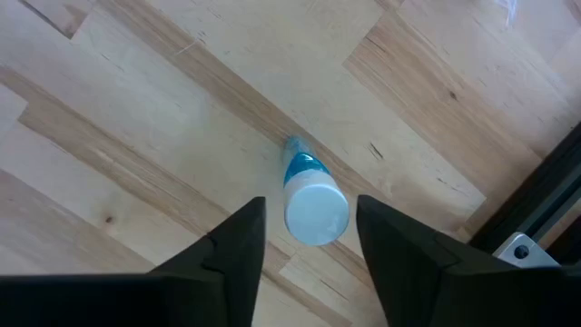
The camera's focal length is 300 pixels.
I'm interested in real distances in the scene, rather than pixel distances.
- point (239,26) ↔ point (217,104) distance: 4.6 cm.
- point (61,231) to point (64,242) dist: 0.8 cm.
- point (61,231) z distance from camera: 18.4 cm.
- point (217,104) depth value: 17.7 cm.
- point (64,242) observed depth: 18.6 cm.
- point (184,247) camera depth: 19.3 cm.
